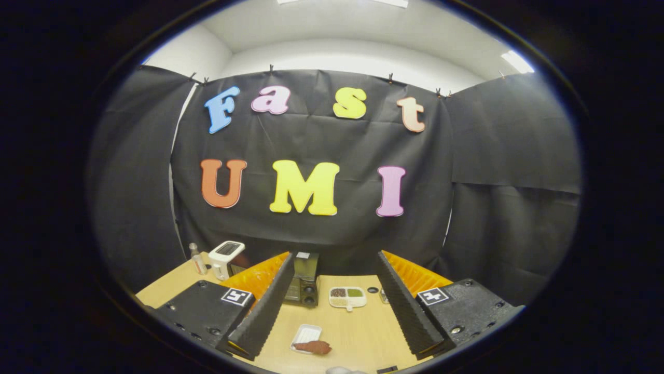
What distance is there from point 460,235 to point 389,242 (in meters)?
0.451

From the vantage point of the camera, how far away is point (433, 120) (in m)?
0.870

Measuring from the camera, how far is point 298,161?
2.826 feet

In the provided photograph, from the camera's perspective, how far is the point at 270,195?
837mm

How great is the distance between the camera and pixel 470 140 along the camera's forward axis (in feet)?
2.337

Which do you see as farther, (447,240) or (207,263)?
(447,240)

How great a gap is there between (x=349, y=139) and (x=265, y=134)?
475mm

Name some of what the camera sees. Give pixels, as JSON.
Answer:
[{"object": "small white tray", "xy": [305, 334]}, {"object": "light wooden desk", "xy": [358, 332]}]

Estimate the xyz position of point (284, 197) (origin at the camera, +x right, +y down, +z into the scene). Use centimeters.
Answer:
(-27.3, 5.0, 84.7)

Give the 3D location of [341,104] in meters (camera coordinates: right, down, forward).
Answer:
(0.026, -0.577, 0.869)

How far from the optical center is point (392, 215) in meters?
0.863

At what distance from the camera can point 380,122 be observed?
88.3 centimetres

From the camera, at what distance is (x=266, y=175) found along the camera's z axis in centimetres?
83.8

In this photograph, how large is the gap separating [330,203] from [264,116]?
69.8 cm

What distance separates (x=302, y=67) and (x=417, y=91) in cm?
83.9

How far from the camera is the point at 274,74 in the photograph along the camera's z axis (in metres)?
0.809

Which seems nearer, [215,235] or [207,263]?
[207,263]
